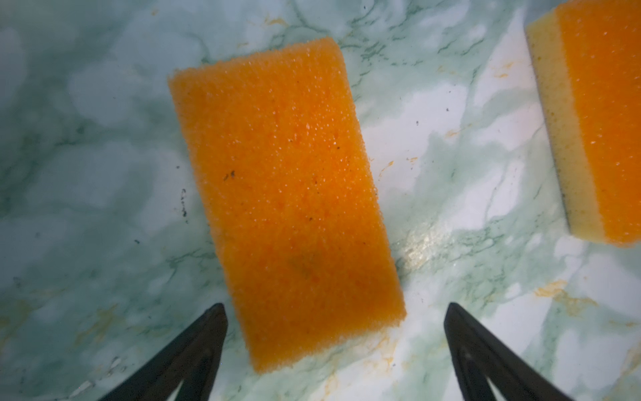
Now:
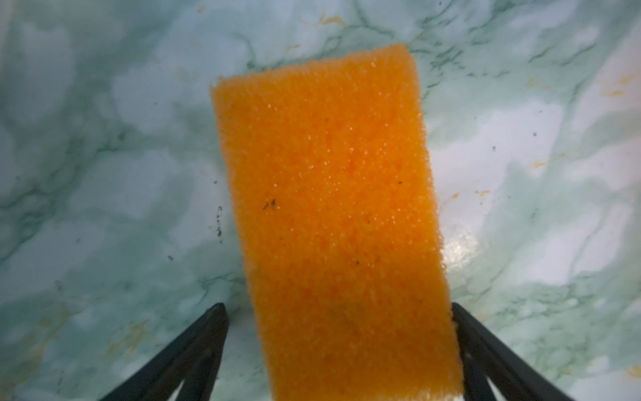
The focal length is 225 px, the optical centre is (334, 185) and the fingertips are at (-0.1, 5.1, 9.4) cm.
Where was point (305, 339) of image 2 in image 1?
[271, 289]
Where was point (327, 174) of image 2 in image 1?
[277, 146]
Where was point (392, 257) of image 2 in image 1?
[338, 210]
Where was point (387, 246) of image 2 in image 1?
[333, 201]
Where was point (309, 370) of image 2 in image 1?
[276, 316]
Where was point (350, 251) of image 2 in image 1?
[302, 209]
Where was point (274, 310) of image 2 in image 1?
[240, 267]
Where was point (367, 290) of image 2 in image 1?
[319, 240]
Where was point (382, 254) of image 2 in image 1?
[330, 208]
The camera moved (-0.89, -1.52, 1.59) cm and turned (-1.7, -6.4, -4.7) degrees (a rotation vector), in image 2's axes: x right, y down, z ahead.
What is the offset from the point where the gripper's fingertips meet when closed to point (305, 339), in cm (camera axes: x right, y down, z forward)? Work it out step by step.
In image 1: (271, 289)
Lens distortion: small
With the camera's turn undone = (271, 289) rotated by (1.7, 6.4, 4.7) degrees = (290, 274)
Parallax in y = 274 - 339 = -65 px
Pixels from centre = 274 - 185 = 89 px
Depth = (focal length * move down - pixels from centre * move ahead) / parallax = (225 * (-1.52) - 89 * 1.59) / (-65) = (-342 - 141.51) / (-65) = -483.51 / (-65) = 7.4 cm
Right of the camera ≈ -1.0 cm
Down from the camera ≈ 4.8 cm
From the fingertips = (right, down, depth) - fingertips = (-1.0, 4.8, 7.4) - (-0.1, 5.1, 9.4) = (-0.9, -0.3, -2.0) cm
Would closing now pinch that exact spot? maybe
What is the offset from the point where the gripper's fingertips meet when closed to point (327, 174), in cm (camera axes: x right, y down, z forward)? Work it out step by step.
In image 1: (277, 146)
Lens distortion: small
With the camera's turn undone = (277, 146) rotated by (1.7, 6.4, 4.7) degrees = (306, 137)
Parallax in y = 137 - 174 = -37 px
Pixels from centre = 137 - 185 = -48 px
Depth = (focal length * move down - pixels from centre * move ahead) / parallax = (225 * (-1.52) - (-48) * 1.59) / (-37) = (-342 - (-76.32)) / (-37) = -265.68 / (-37) = 7.2 cm
Right of the camera = (x - centre x) * depth / focal length = (327 - 334) * 7.2 / 225 = -0.2 cm
Down from the camera = (y - centre y) * depth / focal length = (174 - 185) * 7.2 / 225 = -0.4 cm
From the fingertips = (right, down, depth) - fingertips = (-0.2, -0.4, 7.2) - (-0.1, 5.1, 9.4) = (-0.1, -5.5, -2.2) cm
Would closing now pinch that exact spot? no
